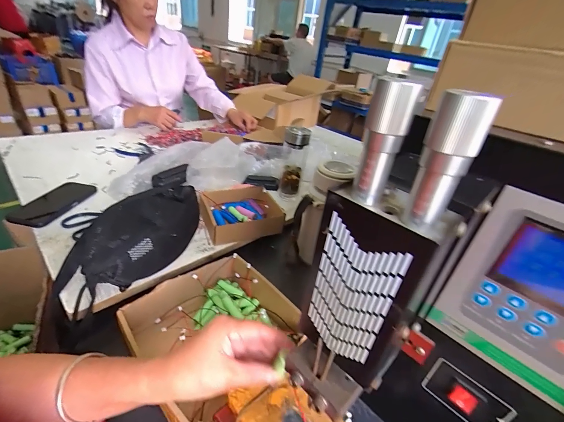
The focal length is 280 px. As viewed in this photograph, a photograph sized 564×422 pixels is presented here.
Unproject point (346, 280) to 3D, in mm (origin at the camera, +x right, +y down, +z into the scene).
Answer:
(40, 44, 177)

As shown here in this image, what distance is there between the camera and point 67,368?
0.270 meters

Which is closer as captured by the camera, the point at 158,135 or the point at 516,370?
the point at 516,370

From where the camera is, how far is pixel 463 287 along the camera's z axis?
24.2 centimetres

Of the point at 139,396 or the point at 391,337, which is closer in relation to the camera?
the point at 391,337

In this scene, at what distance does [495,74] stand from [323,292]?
7.90 inches

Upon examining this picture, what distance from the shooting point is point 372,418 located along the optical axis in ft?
1.234

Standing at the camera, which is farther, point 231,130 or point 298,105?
point 298,105

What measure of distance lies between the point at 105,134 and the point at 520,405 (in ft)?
4.161

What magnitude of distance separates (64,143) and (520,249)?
1.151 metres

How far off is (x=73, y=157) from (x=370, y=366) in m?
0.989

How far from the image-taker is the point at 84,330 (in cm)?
42.6

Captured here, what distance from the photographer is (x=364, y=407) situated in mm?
387

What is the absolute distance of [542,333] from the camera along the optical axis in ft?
0.687

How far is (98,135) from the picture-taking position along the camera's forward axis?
3.411 feet

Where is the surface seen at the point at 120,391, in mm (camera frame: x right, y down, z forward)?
(-143, 159, 249)

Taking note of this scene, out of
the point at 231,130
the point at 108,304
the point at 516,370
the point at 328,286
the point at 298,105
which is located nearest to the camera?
the point at 328,286

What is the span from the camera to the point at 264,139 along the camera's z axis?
3.221 ft

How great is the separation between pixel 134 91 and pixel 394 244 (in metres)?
1.312

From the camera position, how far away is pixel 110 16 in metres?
1.105

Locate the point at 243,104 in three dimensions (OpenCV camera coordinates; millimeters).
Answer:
(-189, -528, 1392)

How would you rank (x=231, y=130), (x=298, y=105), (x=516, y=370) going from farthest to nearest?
(x=298, y=105)
(x=231, y=130)
(x=516, y=370)

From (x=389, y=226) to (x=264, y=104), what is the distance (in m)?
1.292
